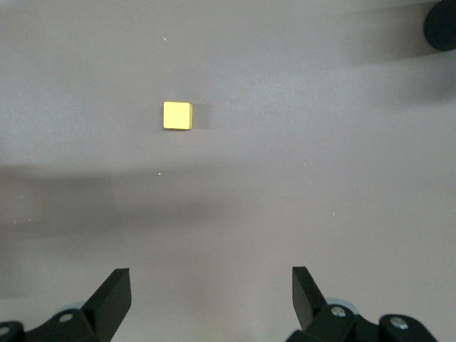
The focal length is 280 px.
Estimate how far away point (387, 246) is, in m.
0.614
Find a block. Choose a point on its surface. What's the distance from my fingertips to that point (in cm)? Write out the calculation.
Where the fingertips would meet: at (211, 272), depth ≈ 16.4 cm
Block: at (177, 115), depth ≈ 52.2 cm
Ahead = object depth - fingertip depth = 52.2 - 16.4 = 35.8 cm
Right of the fingertips ≈ -8.9 cm
Down from the fingertips ≈ -16.6 cm
Straight-line distance = √(ahead² + right² + down²) = √(35.8² + (-8.9)² + (-16.6)²) = 40.5 cm
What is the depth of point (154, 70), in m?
0.561
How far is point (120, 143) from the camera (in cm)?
58.5
